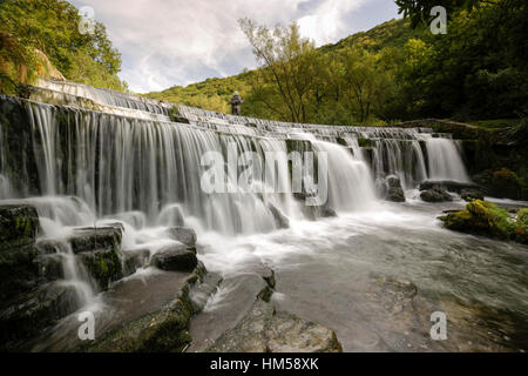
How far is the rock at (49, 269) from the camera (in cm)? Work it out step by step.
Edges: (50, 254), (50, 281)
Physical span ≈ 26.8 cm
Span in pixels = 281 - 254 = 27 px
Focal length ≈ 220 px
Distance from the camera = focal length * physical span / span in pixels = 220 * 26.8 / 27 = 218.4 cm
